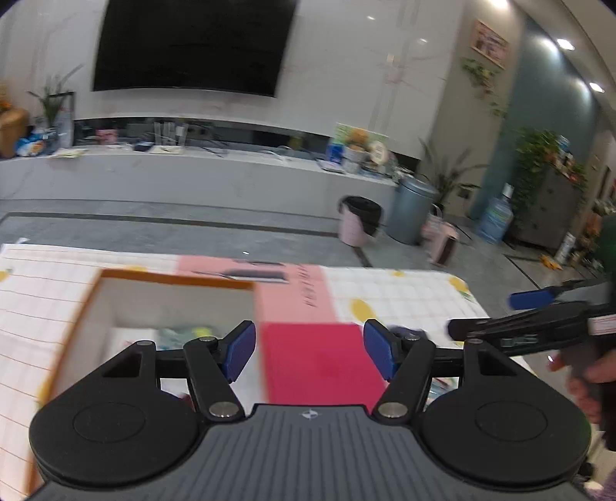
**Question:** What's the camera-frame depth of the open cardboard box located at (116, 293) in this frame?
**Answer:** 0.32 meters.

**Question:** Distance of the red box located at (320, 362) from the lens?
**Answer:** 0.27 meters.

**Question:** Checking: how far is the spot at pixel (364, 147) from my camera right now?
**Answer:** 1.75 meters.

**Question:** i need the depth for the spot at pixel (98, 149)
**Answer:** 1.32 meters.

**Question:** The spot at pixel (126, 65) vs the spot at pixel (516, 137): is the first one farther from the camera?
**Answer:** No.

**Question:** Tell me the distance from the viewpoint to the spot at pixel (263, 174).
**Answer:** 1.57 meters.

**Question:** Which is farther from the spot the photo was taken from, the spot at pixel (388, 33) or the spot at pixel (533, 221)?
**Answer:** The spot at pixel (533, 221).

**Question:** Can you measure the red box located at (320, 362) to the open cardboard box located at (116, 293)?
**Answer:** 0.27 meters.

